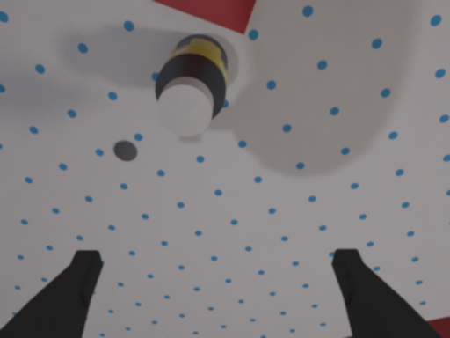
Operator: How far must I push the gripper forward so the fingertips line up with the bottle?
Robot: about 7.5 centimeters
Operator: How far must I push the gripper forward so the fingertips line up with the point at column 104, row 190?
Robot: about 17.0 centimeters
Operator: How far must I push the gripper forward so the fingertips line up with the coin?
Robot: about 16.7 centimeters
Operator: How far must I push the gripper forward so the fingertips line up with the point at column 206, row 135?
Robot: about 16.6 centimeters
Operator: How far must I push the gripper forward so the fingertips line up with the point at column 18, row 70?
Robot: about 17.3 centimeters
